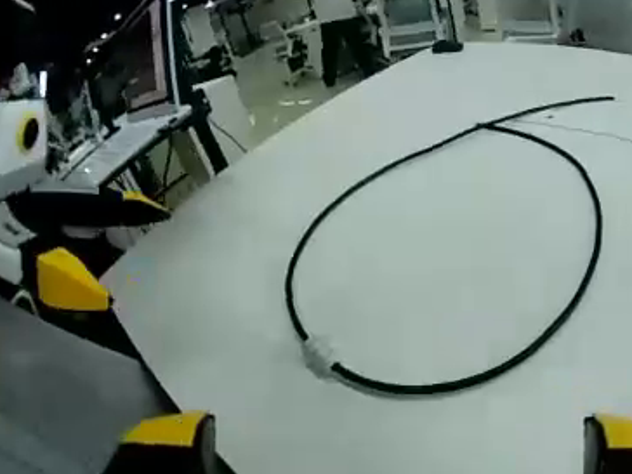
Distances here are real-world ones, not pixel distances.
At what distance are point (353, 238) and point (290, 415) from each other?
0.636ft

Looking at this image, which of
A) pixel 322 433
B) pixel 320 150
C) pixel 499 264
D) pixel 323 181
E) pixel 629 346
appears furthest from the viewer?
pixel 320 150

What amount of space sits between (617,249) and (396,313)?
191 millimetres

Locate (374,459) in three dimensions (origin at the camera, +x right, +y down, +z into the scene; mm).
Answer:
(30, 142, 201)

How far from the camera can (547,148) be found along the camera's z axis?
348mm

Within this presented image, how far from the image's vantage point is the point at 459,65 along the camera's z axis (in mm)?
685

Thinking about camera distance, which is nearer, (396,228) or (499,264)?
(499,264)

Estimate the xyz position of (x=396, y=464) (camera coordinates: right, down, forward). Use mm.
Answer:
(43, 141, 192)

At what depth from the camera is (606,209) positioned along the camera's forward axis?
0.248 metres

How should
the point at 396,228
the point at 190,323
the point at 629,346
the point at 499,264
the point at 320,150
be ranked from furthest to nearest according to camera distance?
the point at 320,150, the point at 190,323, the point at 396,228, the point at 499,264, the point at 629,346

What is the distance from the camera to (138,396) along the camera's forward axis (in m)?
0.274

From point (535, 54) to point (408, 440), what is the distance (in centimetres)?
75.0

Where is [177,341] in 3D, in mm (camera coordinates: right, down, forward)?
(-167, 116, 397)

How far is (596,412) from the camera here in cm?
14.8

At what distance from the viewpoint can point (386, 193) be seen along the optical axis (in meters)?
0.417

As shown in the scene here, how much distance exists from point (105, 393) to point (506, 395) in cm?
30.5

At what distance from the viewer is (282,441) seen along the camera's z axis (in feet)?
0.796

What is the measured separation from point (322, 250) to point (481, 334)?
20.1 cm

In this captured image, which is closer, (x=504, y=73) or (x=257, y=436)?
(x=257, y=436)

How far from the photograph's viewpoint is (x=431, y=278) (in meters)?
0.292

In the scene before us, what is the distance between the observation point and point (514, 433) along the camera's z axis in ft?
0.555

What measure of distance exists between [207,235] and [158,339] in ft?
0.632
